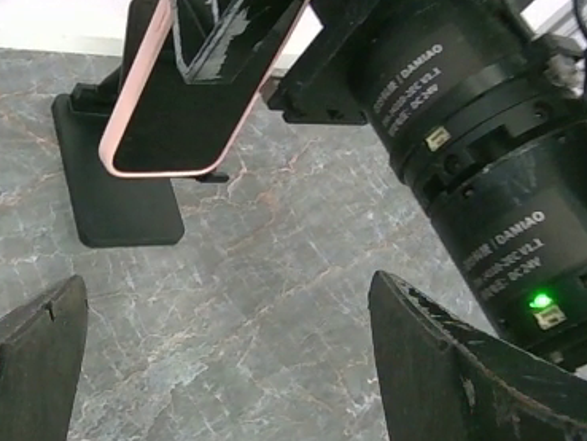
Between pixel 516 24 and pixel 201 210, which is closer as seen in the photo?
pixel 516 24

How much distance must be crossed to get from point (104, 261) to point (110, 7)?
21.6 centimetres

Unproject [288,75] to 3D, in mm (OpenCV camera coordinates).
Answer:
(-2, -50, 214)

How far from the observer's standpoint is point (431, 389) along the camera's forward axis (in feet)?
0.354

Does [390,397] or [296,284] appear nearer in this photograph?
[390,397]

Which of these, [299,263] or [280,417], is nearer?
[280,417]

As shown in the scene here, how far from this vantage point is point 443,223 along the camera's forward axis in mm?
189

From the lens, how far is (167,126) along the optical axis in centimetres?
30.9

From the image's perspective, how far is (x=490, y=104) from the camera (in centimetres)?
17.7

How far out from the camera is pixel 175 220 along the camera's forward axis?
0.408 m

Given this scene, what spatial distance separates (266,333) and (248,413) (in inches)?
2.21

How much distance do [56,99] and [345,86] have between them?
0.851 feet

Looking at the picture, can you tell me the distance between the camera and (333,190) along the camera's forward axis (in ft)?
1.732

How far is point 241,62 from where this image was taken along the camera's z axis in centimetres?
22.1

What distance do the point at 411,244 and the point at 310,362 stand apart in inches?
6.83

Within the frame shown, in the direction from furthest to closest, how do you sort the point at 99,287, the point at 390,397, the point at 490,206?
the point at 99,287, the point at 490,206, the point at 390,397

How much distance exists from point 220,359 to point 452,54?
25.5 centimetres

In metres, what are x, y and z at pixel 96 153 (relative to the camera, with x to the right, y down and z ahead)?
(-0.130, -0.044, 0.400)

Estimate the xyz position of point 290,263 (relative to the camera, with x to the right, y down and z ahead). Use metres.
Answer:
(-0.003, 0.031, 0.456)

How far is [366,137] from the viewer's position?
59.7 centimetres

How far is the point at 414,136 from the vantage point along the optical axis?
0.189m

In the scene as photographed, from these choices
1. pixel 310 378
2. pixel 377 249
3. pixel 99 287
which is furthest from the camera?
pixel 377 249

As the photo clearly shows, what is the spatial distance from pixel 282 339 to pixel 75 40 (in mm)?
270
